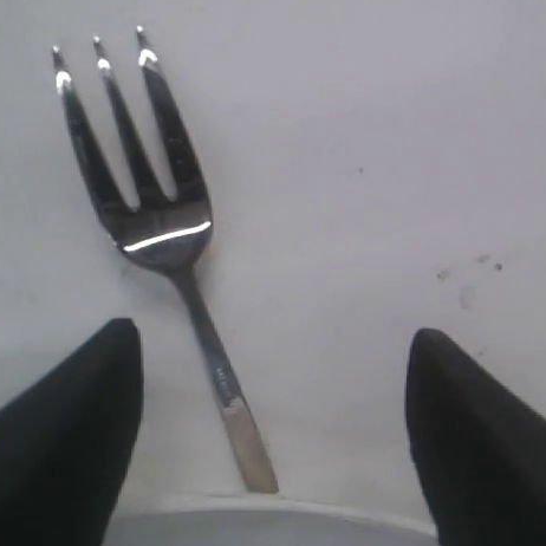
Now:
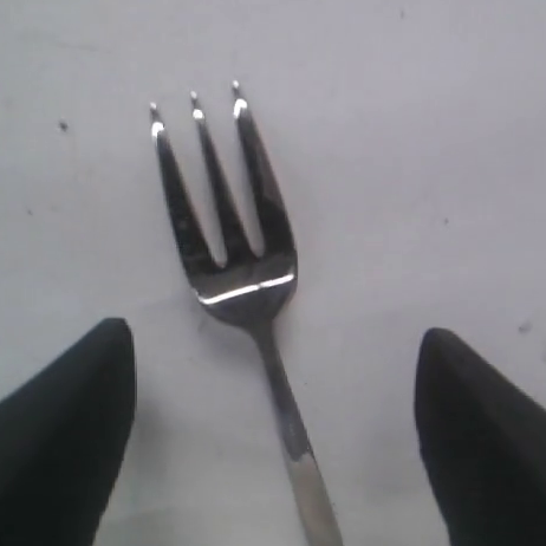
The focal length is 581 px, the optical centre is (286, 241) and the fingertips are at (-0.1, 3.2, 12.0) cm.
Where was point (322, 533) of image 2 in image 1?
[256, 472]
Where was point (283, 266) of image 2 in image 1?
[197, 213]
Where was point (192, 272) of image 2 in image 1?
[107, 221]
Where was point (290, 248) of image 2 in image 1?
[203, 198]
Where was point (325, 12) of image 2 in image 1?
out of view
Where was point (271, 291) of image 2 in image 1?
[188, 238]
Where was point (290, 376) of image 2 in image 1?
[217, 325]
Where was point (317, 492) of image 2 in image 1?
[251, 436]
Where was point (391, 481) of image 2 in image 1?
[322, 421]
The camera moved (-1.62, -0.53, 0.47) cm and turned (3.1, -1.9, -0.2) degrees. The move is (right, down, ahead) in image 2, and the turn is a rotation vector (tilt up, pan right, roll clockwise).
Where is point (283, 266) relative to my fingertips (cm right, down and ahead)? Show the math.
Same point in image 1: (197, 213)
Lens distortion: small
Without the rotation = (197, 213) rotated by (-3.1, 1.9, 0.2) degrees = (217, 244)
Parallax in x = 217 - 283 = -66 px
Pixels from centre = 217 - 286 = -69 px
Depth = (focal length * move right - pixels from centre * move ahead) / parallax = (581 * (-1.62) - (-69) * 0.47) / (-66) = (-941.22 - (-32.43)) / (-66) = -908.79 / (-66) = 13.8 cm
Right of the camera = (x - centre x) * depth / focal length = (283 - 286) * 13.8 / 581 = -0.1 cm
Down from the camera = (y - centre y) * depth / focal length = (266 - 241) * 13.8 / 581 = 0.6 cm
Offset = (right, down, depth) - fingertips = (-0.1, 0.6, 13.8) - (-0.1, 3.2, 12.0) = (0.0, -2.6, 1.8) cm
Is that point where the fingertips would close? no
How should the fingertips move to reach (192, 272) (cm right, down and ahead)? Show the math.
Same point in image 1: (107, 221)
Lens distortion: small
Without the rotation = (107, 221) rotated by (-3.1, 1.9, 0.2) degrees = (128, 252)
Parallax in x = 128 - 192 = -64 px
Pixels from centre = 128 - 286 = -158 px
Depth = (focal length * move right - pixels from centre * move ahead) / parallax = (581 * (-1.62) - (-158) * 0.47) / (-64) = (-941.22 - (-74.26)) / (-64) = -866.96 / (-64) = 13.5 cm
Right of the camera = (x - centre x) * depth / focal length = (192 - 286) * 13.5 / 581 = -2.2 cm
Down from the camera = (y - centre y) * depth / focal length = (272 - 241) * 13.5 / 581 = 0.7 cm
Offset = (right, down, depth) - fingertips = (-2.2, 0.7, 13.5) - (-0.1, 3.2, 12.0) = (-2.1, -2.5, 1.5) cm
Is that point where the fingertips would close? no
